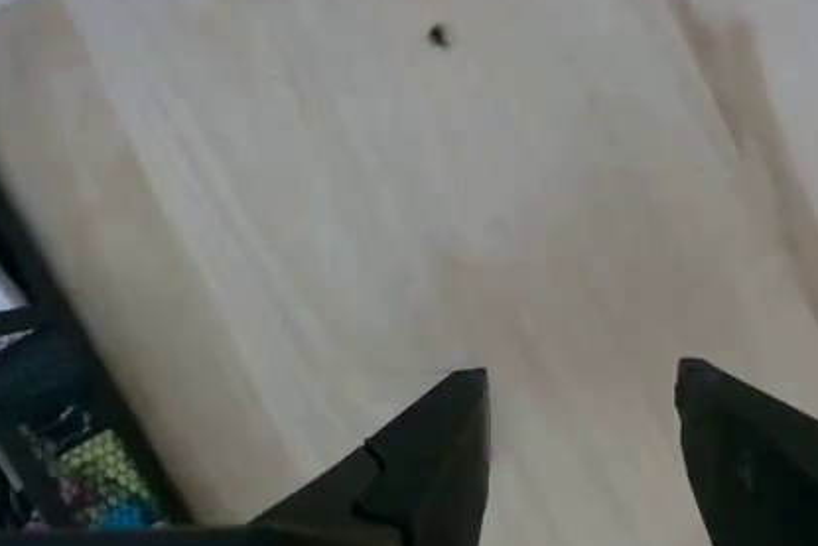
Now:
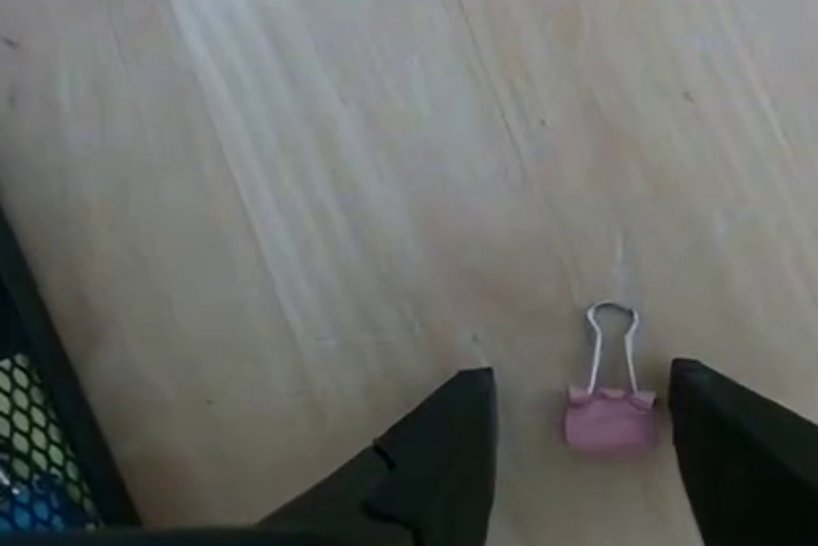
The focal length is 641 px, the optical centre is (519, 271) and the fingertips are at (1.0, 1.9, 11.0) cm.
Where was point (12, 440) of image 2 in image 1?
[117, 479]
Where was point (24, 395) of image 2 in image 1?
[117, 453]
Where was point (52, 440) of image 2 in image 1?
[134, 477]
